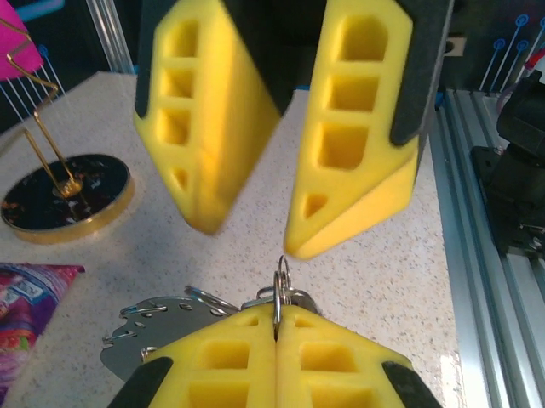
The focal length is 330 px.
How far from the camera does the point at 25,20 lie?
0.575m

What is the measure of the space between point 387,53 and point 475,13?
64.6 centimetres

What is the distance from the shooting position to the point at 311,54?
0.124m

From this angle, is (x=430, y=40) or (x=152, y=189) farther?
(x=152, y=189)

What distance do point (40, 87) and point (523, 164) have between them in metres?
0.787

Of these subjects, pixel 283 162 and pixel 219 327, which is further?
pixel 283 162

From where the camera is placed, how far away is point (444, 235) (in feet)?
1.257

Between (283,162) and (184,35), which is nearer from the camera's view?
(184,35)

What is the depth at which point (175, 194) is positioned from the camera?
0.298 feet

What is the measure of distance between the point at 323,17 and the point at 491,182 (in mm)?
404

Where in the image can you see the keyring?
(279, 285)

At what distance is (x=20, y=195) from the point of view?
41.4 cm

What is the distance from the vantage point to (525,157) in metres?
0.365

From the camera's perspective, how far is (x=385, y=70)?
69 millimetres

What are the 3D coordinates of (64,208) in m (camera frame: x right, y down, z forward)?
(-0.252, 0.006, 0.397)

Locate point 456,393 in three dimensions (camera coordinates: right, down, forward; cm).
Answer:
(14.6, 15.1, 26.0)

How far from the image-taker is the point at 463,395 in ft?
0.852

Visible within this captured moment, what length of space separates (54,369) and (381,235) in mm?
345
